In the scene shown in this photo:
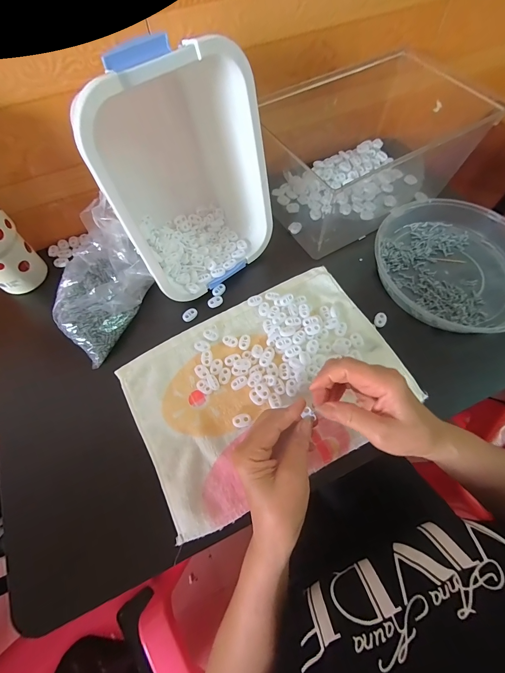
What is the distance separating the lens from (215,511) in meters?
0.324

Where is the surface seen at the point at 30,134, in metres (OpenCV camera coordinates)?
(-0.278, -0.254, 0.372)

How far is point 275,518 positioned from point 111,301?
1.049 feet

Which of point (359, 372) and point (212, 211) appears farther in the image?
point (212, 211)

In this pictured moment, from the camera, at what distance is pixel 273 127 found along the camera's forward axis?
622 mm

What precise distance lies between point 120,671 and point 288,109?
1188 millimetres

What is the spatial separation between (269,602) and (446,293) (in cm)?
44.0

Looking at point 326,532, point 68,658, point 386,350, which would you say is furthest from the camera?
point 68,658

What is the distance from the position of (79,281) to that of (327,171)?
458 millimetres

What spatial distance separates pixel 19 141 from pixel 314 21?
41.5 centimetres

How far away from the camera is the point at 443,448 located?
0.265 meters

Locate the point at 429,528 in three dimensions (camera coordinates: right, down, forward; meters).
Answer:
(0.167, 0.181, 0.279)

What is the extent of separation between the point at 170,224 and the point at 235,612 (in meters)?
0.490

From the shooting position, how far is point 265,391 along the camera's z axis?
1.215ft

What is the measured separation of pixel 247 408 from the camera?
1.217 ft

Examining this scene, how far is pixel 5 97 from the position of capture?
0.332 metres

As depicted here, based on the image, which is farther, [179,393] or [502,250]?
[502,250]

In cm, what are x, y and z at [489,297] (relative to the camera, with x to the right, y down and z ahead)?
(35.0, -5.8, 43.8)

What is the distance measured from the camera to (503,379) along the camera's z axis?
0.397 metres

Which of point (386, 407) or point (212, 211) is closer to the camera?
point (386, 407)

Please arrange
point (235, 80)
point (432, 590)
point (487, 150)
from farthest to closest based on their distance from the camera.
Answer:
1. point (487, 150)
2. point (235, 80)
3. point (432, 590)

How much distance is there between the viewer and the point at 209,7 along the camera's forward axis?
0.345 m

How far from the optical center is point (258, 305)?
0.431m
